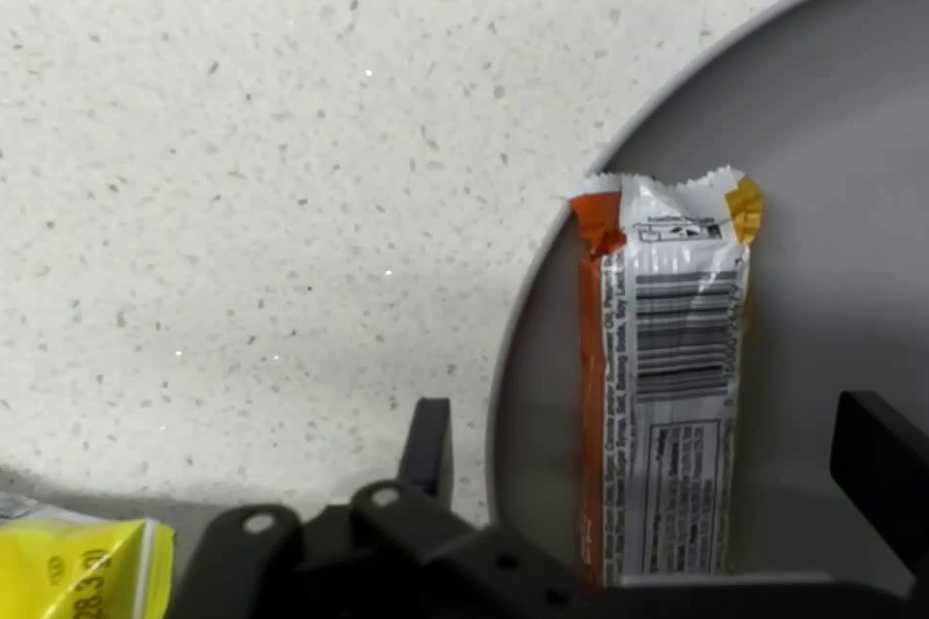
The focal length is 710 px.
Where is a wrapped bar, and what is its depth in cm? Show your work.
Pixel: (674, 390)
Edge pixels: (579, 378), (738, 373)
Size in pixels = √((738 − 579)² + (378 − 373)²) = 159 px
Real size ≈ 4.0 cm
Distance = focal length × real size / size in pixels = 710 × 4.0 / 159 = 17.9 cm
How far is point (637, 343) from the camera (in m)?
0.17
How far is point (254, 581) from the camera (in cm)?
9.3
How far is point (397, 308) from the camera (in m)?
0.20
